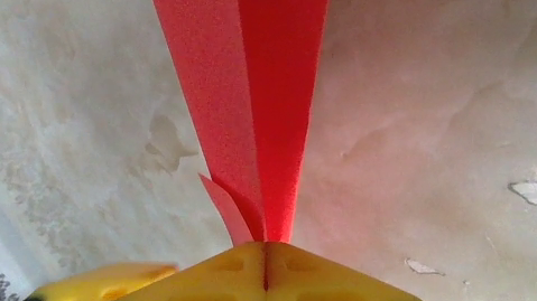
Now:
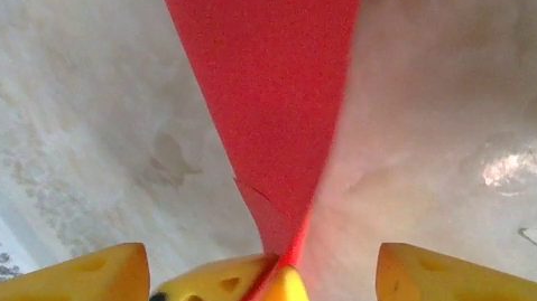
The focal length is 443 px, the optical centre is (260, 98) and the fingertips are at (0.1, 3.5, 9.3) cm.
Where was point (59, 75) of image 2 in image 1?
[58, 61]
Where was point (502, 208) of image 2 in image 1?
[492, 164]
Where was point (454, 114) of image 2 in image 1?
[446, 69]
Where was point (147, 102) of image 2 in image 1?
[145, 83]
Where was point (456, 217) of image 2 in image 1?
[447, 177]
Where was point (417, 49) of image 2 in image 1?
[410, 4]
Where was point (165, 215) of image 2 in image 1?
[158, 204]
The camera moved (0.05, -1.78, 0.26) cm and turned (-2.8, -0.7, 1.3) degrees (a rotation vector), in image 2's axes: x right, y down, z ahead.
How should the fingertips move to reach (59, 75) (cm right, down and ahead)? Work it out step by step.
In image 1: (58, 61)
Lens distortion: small
Corrected for the turn = (58, 61) rotated by (2.8, 0.7, -1.3) degrees = (62, 44)
Disparity in y = 44 - 75 = -31 px
Pixels from centre = 44 - 98 = -54 px
Depth = (focal length × move down - pixels from centre × move ahead) / disparity = (443 × (-1.78) - (-54) × 0.26) / (-31) = (-788.54 - (-14.04)) / (-31) = -774.5 / (-31) = 25.0 cm
Right of the camera = (x - centre x) × depth / focal length = (59 - 260) × 25.0 / 443 = -11.3 cm
Down from the camera = (y - centre y) × depth / focal length = (75 - 98) × 25.0 / 443 = -1.3 cm
Offset = (right, down, depth) - fingertips = (-11.3, -1.3, 25.0) - (0.1, 3.5, 9.3) = (-11.4, -4.8, 15.7) cm
Between the fingers? no
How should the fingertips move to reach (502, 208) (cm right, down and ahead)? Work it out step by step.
In image 1: (492, 164)
Lens distortion: small
Corrected for the turn = (492, 164) rotated by (2.8, 0.7, -1.3) degrees = (499, 137)
Disparity in y = 137 - 208 = -71 px
Pixels from centre = 137 - 98 = 39 px
Depth = (focal length × move down - pixels from centre × move ahead) / disparity = (443 × (-1.78) - 39 × 0.26) / (-71) = (-788.54 - 10.14) / (-71) = -798.68 / (-71) = 11.2 cm
Right of the camera = (x - centre x) × depth / focal length = (502 - 260) × 11.2 / 443 = 6.1 cm
Down from the camera = (y - centre y) × depth / focal length = (208 - 98) × 11.2 / 443 = 2.8 cm
Offset = (right, down, depth) - fingertips = (6.1, 2.8, 11.2) - (0.1, 3.5, 9.3) = (6.0, -0.7, 1.9) cm
Between the fingers? no
